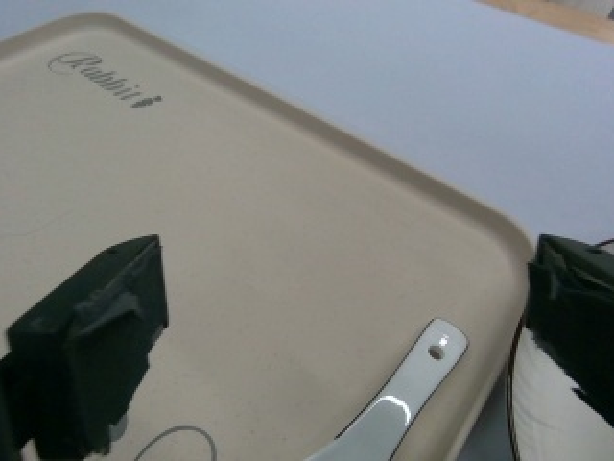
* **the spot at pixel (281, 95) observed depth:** 286 mm
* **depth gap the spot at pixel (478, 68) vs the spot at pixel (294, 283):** 116 mm
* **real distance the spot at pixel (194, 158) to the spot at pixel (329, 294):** 116 mm
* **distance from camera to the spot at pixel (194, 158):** 242 mm
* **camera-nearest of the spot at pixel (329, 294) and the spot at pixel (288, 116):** The spot at pixel (329, 294)
